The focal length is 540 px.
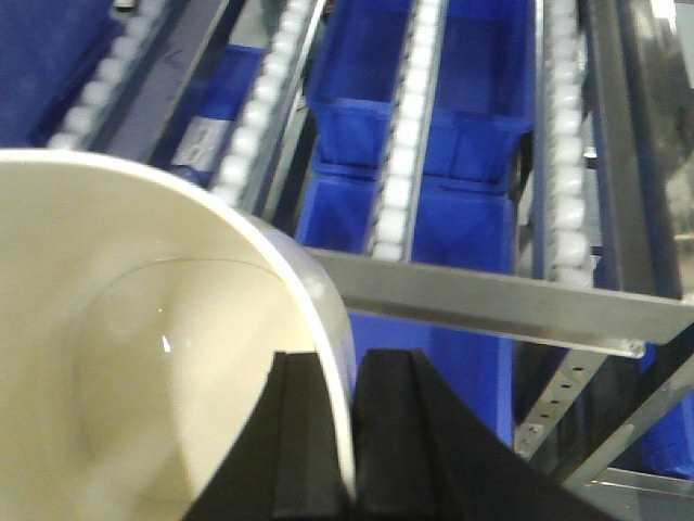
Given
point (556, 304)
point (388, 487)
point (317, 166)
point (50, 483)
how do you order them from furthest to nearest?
point (317, 166), point (556, 304), point (50, 483), point (388, 487)

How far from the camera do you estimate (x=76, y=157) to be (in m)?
0.111

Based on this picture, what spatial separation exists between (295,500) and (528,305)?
402 mm

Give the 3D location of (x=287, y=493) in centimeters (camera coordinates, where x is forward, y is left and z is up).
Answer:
(7.5, 0.8, -3.5)

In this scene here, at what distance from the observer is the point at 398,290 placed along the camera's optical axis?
45.5 cm

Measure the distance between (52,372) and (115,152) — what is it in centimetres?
39.1

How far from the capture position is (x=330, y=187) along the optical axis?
3.199ft

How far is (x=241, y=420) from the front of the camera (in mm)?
174

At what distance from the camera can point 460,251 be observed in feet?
3.379

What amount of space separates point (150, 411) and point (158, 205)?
7.0 centimetres

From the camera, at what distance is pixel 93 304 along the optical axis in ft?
0.546

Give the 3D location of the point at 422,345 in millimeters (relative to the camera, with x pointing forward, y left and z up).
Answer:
(947, -134, -181)

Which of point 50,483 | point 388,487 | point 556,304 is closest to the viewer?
point 388,487

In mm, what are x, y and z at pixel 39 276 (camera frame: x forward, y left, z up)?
(147, 83, -9)

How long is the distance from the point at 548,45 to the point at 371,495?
24.56 inches

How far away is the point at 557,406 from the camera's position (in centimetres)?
70.2

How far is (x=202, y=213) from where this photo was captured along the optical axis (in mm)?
145

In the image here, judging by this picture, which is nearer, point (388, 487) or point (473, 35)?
point (388, 487)

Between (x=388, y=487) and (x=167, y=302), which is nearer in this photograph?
(x=388, y=487)

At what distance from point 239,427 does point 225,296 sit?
1.66 inches

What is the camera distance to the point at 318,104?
832 millimetres

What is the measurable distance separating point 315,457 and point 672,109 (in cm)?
53.5

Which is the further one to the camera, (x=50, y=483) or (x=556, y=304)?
(x=556, y=304)
